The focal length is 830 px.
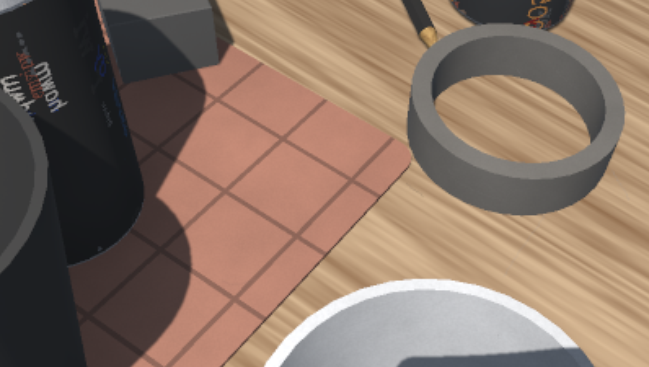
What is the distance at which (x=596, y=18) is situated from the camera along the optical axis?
424 mm

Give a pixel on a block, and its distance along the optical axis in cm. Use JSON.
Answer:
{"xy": [154, 12], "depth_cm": 36.5}

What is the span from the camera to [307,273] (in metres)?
0.322

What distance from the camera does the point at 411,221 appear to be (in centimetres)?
34.1

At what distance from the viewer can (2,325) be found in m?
0.208

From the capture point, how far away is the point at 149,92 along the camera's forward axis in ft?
1.254
